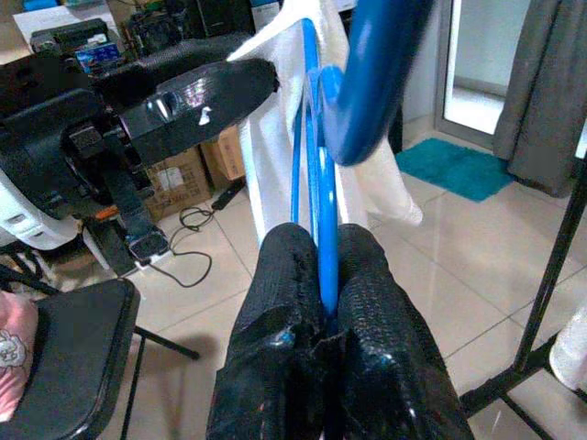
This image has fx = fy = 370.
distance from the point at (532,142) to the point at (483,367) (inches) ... 28.9
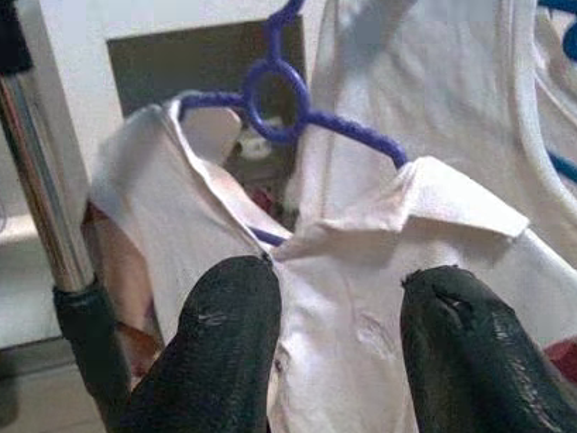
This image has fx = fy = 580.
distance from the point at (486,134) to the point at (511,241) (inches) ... 3.3
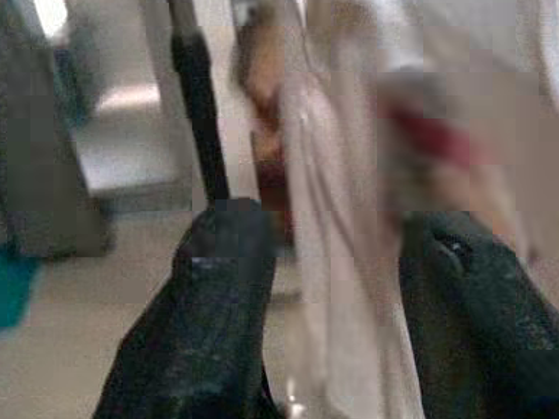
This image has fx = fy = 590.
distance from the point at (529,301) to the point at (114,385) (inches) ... 1.9
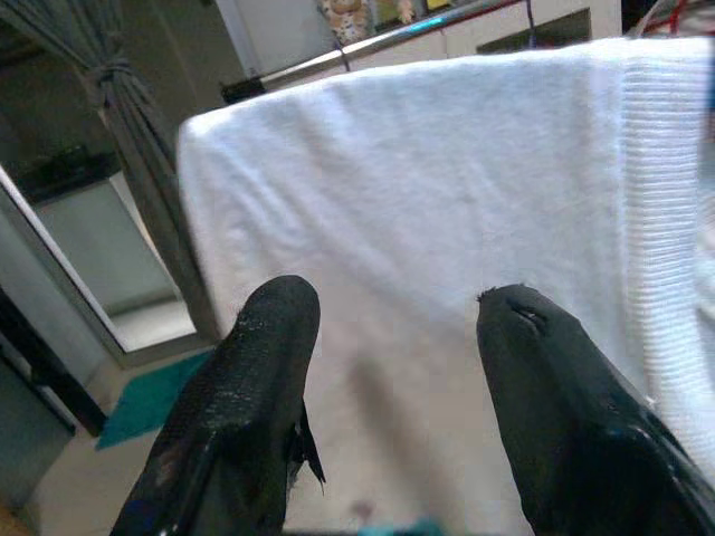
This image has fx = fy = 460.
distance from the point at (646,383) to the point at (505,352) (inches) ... 4.3
